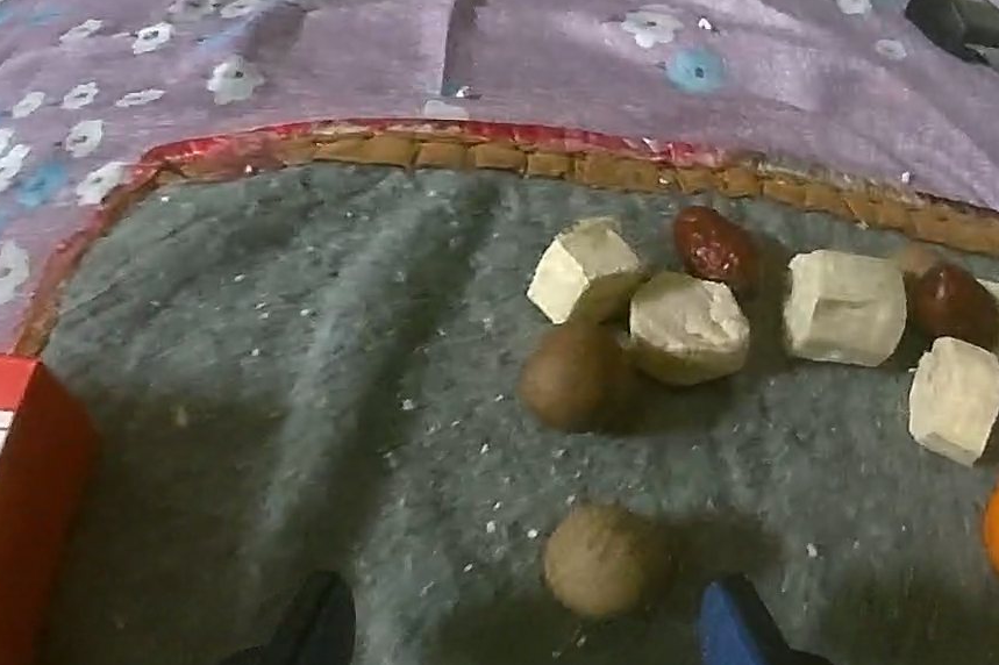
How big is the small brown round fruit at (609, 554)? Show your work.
Actual size ~ 2.1 cm
Edges: (565, 606), (640, 519)
Size in the image = sqrt((640 - 565)**2 + (606 - 519)**2) = 115 px
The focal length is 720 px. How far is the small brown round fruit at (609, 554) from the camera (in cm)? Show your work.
Depth = focal length * actual size / size in the image = 720 * 2.1 / 115 = 13.1 cm
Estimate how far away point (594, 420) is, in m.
0.15
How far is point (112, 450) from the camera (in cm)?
14.8
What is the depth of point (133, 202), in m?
0.19
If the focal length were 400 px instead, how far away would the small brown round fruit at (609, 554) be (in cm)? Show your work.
Depth = focal length * actual size / size in the image = 400 * 2.1 / 115 = 7.3 cm
